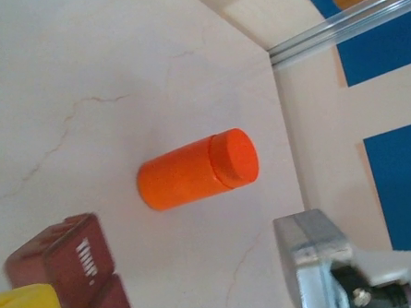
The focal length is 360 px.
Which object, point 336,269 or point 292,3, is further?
point 292,3

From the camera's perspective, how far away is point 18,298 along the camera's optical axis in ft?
0.28

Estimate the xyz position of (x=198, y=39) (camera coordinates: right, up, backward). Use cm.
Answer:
(-0.9, 16.7, -53.7)

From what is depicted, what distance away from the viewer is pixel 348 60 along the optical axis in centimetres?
71.2

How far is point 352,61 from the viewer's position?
707mm

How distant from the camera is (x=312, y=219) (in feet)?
0.50

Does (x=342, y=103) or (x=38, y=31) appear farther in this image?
(x=342, y=103)

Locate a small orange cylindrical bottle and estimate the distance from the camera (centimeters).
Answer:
[198,171], 31.3 centimeters

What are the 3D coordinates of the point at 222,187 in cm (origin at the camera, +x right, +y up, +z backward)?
(1.5, -2.9, -31.2)

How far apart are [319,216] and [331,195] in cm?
57.6

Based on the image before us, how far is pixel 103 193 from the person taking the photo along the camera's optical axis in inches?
12.63

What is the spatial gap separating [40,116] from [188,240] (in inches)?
7.46

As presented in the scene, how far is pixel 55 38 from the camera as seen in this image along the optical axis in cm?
33.2

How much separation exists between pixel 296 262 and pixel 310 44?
69.6cm

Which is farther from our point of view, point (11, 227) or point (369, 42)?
point (369, 42)

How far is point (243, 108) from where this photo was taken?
0.59m

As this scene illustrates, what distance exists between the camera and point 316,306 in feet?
0.42

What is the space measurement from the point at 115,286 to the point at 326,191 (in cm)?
61.3
